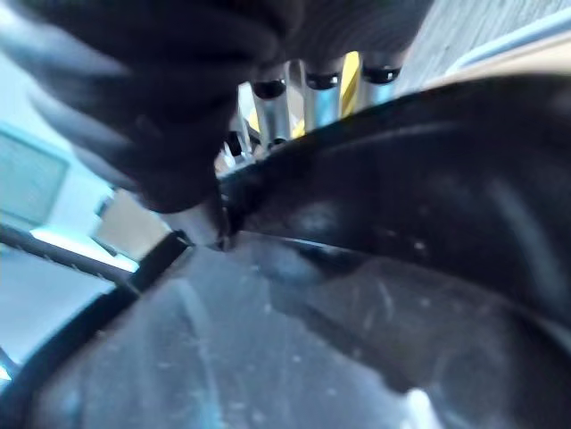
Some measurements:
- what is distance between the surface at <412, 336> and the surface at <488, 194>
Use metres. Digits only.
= 0.052
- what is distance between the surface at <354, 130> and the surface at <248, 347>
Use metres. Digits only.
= 0.079
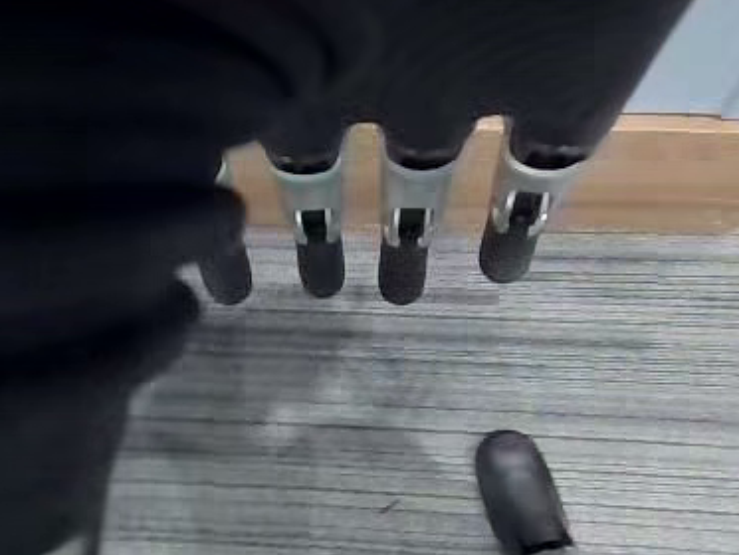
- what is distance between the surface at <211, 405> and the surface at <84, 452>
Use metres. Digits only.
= 0.543
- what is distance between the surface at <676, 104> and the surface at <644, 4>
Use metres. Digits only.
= 0.394
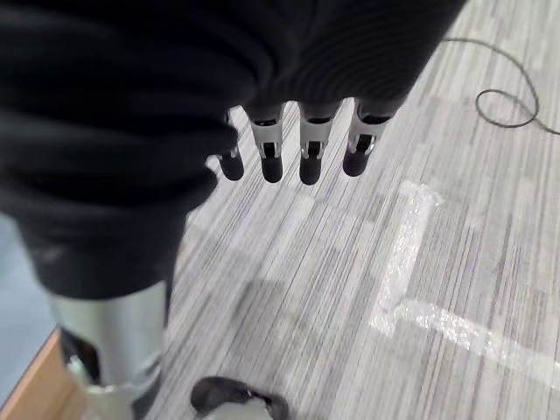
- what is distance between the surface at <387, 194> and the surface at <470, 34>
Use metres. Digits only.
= 0.697
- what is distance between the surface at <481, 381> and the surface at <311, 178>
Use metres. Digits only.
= 0.624
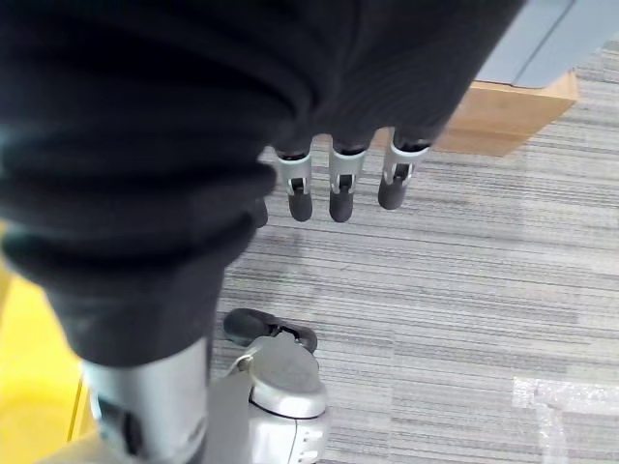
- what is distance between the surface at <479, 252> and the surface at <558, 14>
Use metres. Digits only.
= 0.380
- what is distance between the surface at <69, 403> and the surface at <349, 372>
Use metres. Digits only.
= 0.428
